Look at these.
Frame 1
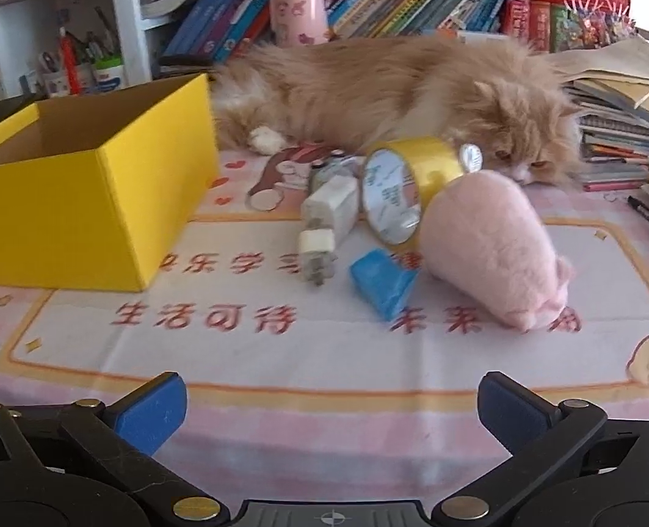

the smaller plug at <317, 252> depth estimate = 315 mm.
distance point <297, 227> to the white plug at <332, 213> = 61 mm.
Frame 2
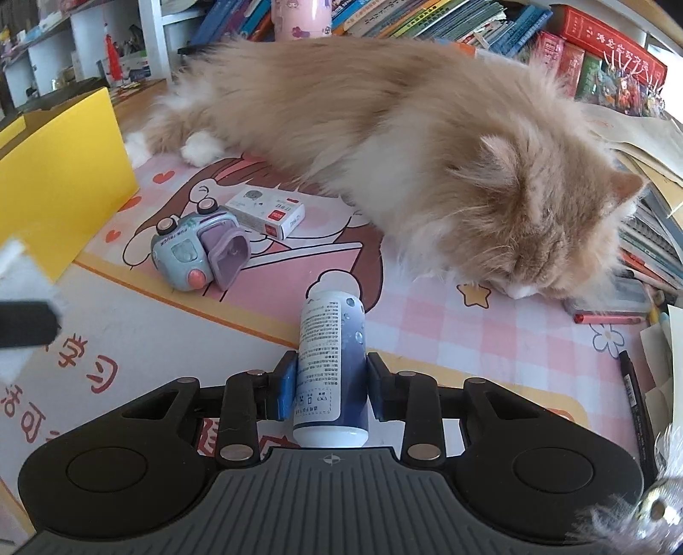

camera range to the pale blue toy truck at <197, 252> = 173 mm.
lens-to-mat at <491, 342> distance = 176 mm.
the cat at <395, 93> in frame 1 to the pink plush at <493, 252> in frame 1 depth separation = 255 mm.
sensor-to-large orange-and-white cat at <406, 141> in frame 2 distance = 192 mm.
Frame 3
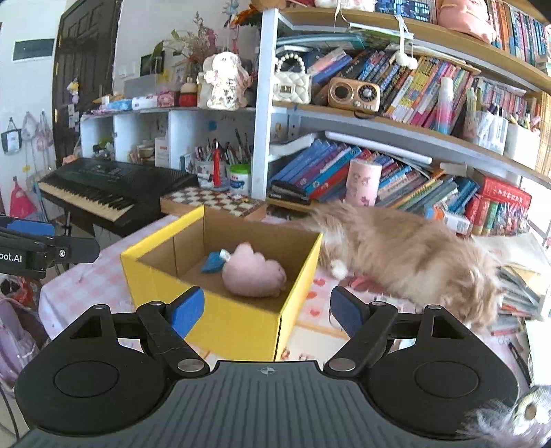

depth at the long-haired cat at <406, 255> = 460 mm.
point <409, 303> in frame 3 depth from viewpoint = 433 mm.
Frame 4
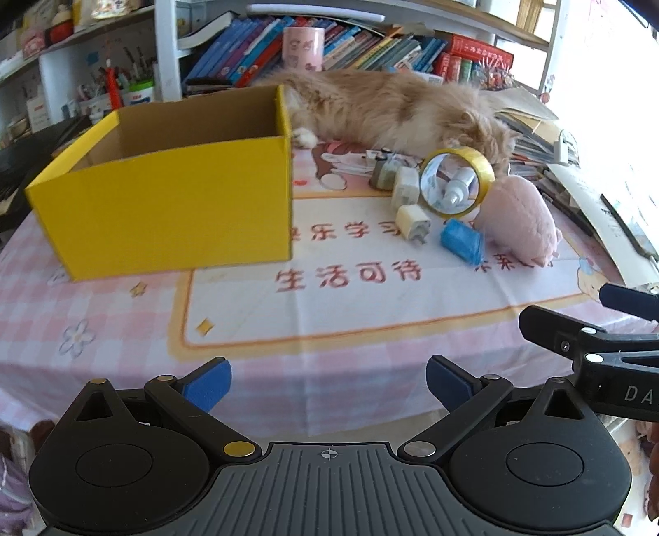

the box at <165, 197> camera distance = 199 mm.
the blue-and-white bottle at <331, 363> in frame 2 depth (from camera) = 120 mm.
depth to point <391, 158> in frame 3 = 636 mm.
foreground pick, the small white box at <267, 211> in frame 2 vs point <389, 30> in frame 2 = The small white box at <267, 211> in frame 2.
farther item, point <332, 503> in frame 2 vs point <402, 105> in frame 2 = Point <402, 105> in frame 2.
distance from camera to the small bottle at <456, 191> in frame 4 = 347 mm.
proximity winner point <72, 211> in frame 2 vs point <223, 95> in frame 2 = Point <72, 211> in frame 2.
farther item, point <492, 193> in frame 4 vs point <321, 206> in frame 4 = Point <321, 206> in frame 4.
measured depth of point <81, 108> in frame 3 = 1412 mm.
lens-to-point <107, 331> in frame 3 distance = 64 mm.
